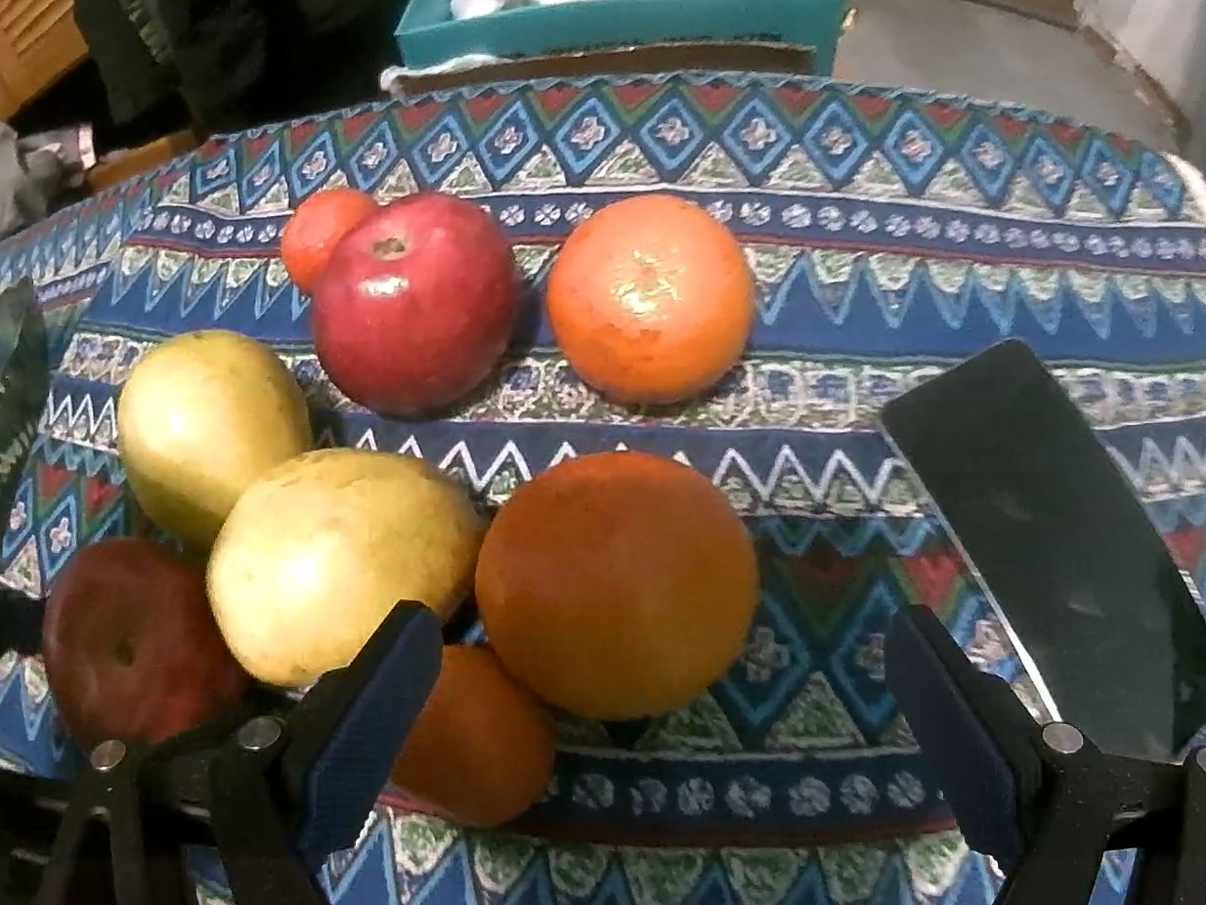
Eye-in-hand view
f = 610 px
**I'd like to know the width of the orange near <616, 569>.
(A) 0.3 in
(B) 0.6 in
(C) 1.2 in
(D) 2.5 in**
(D)

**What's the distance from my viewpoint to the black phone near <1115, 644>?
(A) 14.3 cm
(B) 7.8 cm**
(A)

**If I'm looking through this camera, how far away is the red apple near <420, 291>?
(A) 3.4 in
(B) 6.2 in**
(B)

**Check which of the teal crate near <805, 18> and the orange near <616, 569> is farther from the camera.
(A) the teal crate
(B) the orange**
(A)

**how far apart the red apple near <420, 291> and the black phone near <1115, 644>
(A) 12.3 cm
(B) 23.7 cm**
(B)

